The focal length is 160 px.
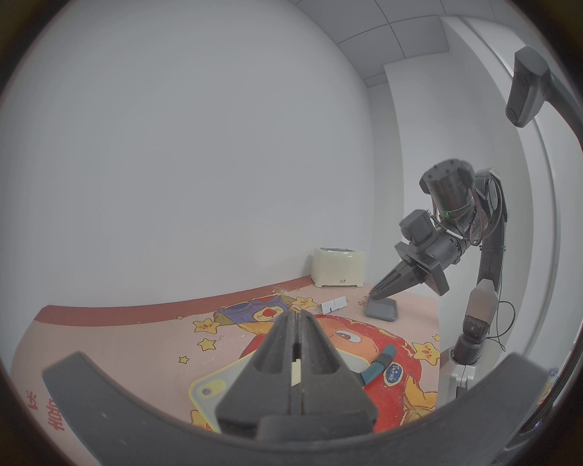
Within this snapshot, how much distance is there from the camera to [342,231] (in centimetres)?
97.8

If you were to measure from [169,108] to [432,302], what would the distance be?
3.669ft

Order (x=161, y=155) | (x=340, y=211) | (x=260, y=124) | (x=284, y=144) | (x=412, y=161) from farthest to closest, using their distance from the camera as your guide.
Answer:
(x=412, y=161)
(x=340, y=211)
(x=284, y=144)
(x=260, y=124)
(x=161, y=155)

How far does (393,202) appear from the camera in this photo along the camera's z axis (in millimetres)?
1206

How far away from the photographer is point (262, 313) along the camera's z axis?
16.06 inches

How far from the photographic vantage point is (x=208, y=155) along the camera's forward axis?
43.0 centimetres

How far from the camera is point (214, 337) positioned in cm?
27.7

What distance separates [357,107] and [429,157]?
29.58 inches

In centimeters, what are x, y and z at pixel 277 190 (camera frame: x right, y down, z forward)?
(-5.6, -17.1, 62.6)

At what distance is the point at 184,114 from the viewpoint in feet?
1.163

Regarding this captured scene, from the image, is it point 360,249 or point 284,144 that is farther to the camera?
point 360,249

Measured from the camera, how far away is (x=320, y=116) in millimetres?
778

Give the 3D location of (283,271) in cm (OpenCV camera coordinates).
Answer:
(-3.4, 16.5, 67.6)

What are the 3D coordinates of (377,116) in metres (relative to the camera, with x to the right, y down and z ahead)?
(0.862, -1.173, 1.248)

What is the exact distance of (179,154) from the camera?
37.0cm

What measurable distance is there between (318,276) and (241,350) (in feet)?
1.471

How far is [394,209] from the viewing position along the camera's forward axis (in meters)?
1.201

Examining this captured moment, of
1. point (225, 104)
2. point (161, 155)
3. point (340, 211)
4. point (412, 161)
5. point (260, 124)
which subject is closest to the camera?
point (161, 155)

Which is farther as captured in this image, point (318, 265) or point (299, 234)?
point (299, 234)

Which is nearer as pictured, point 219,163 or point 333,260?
point 219,163

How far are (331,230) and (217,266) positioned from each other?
25.13 inches

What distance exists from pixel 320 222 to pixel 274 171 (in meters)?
0.364

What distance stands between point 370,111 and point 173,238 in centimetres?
194.8
